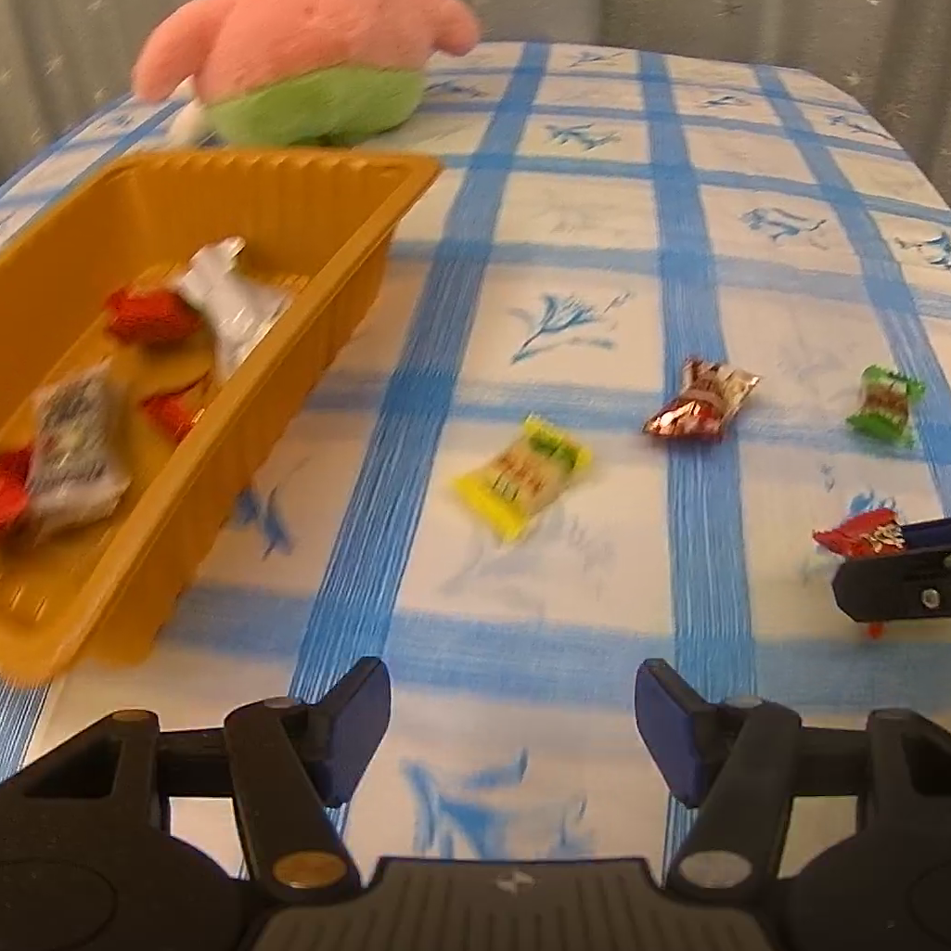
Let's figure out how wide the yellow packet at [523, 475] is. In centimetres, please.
The estimated width of the yellow packet at [523, 475] is 2.6 centimetres.

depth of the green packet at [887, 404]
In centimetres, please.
The green packet at [887, 404] sits 25.4 centimetres from the camera.

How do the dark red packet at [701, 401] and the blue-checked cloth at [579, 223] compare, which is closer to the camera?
Looking at the dark red packet at [701, 401] and the blue-checked cloth at [579, 223], the camera sits closer to the dark red packet.

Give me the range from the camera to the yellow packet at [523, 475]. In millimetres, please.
The yellow packet at [523, 475] appears at a camera distance of 239 millimetres.

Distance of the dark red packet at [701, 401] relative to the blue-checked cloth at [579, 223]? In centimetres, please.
Measured in 3D, the distance from the blue-checked cloth at [579, 223] to the dark red packet at [701, 401] is 16.1 centimetres.

